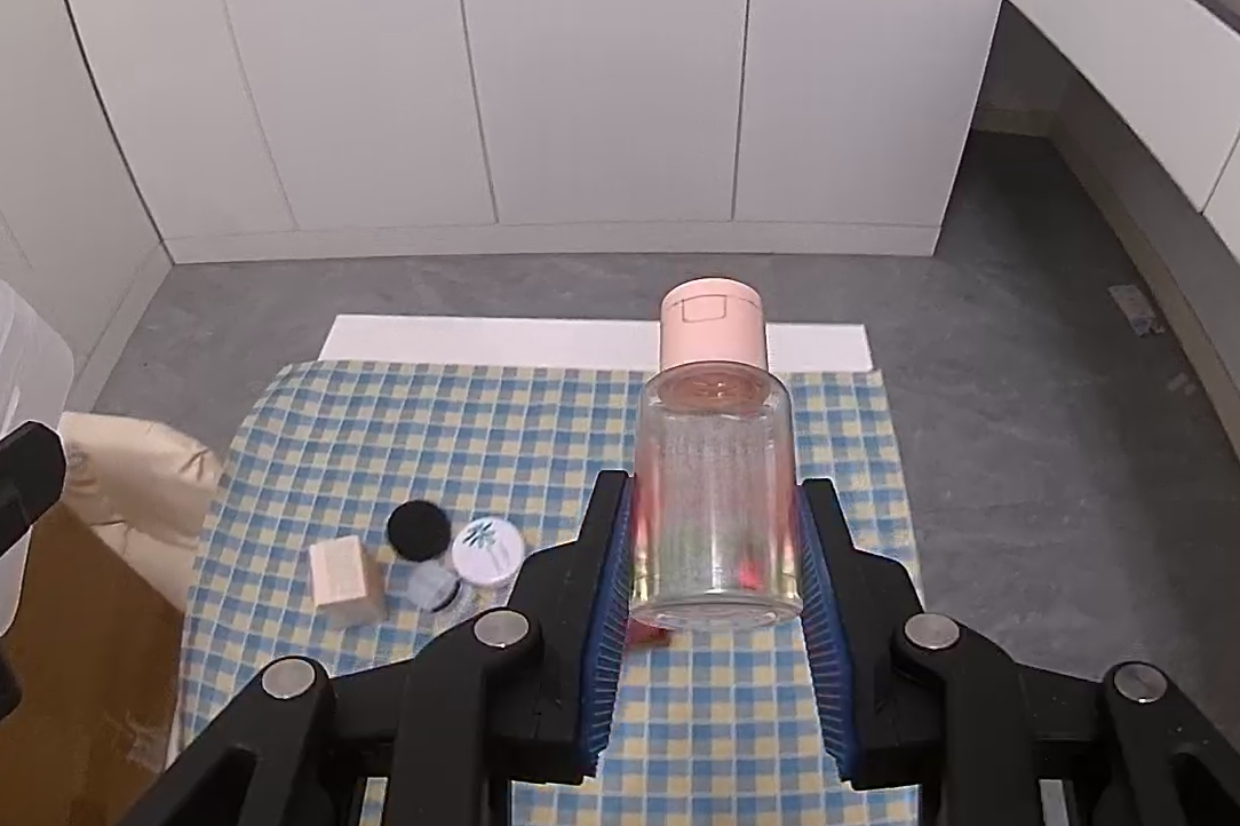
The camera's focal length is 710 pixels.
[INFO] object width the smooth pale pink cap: 2 centimetres.
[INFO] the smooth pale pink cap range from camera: 13 centimetres.
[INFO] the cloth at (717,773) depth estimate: 40 centimetres.
